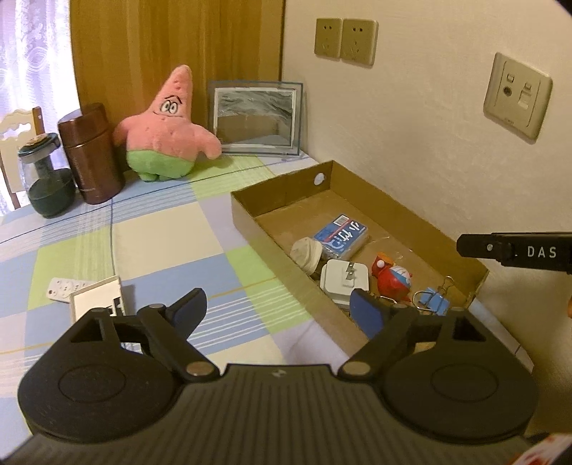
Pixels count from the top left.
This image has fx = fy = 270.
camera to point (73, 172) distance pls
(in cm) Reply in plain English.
In this image, the depth of point (73, 172) is roughly 42.1 centimeters.
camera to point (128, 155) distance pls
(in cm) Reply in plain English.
In this image, the depth of point (128, 155) is roughly 47.1 centimeters.
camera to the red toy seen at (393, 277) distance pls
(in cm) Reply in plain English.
In this image, the depth of the red toy seen at (393, 277) is roughly 30.2 centimeters.
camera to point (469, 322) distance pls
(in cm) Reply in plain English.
In this image, the depth of point (469, 322) is roughly 7.2 centimeters.
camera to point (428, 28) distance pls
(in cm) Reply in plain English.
In this image, the depth of point (428, 28) is roughly 25.6 centimeters.
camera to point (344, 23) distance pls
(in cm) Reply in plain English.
In this image, the depth of point (344, 23) is roughly 37.9 centimeters.
